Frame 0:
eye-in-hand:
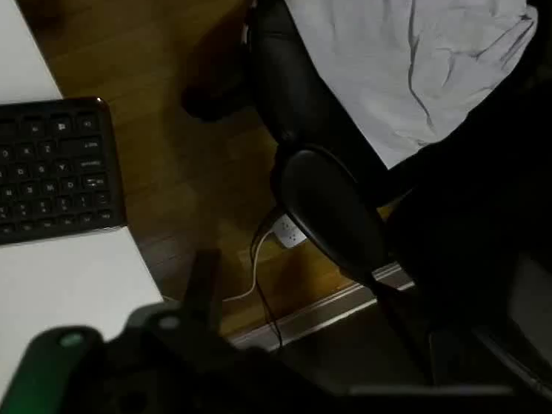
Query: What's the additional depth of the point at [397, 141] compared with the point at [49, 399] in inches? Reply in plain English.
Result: I'd say 34.5 inches.
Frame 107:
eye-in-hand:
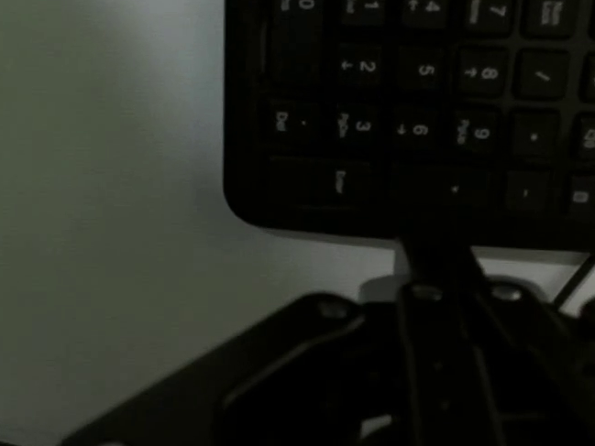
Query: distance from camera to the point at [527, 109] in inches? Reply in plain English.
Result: Somewhere near 8.3 inches.
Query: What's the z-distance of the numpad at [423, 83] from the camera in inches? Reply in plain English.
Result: The camera is 8.3 inches from the numpad at [423, 83].
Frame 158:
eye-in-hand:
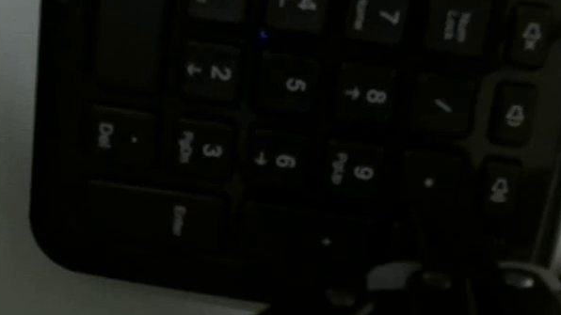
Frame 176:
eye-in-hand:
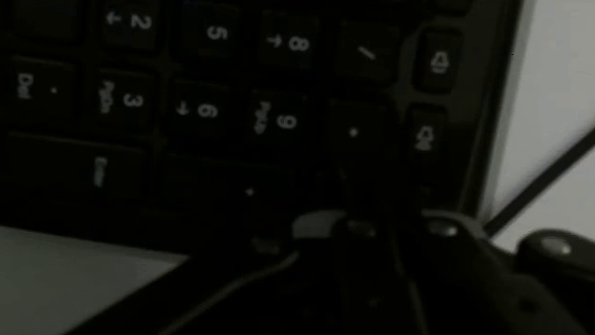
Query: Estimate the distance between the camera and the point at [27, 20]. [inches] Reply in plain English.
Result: The point at [27, 20] sits about 6.2 inches away.
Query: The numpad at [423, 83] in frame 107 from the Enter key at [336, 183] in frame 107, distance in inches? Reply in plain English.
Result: roughly 1.7 inches
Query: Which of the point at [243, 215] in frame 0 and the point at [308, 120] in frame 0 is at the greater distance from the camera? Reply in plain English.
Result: The point at [243, 215] in frame 0 is deeper.
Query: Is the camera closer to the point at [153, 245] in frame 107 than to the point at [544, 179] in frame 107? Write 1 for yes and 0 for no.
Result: 0
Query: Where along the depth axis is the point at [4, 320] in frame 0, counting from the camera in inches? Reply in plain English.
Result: Approximately 23.1 inches.
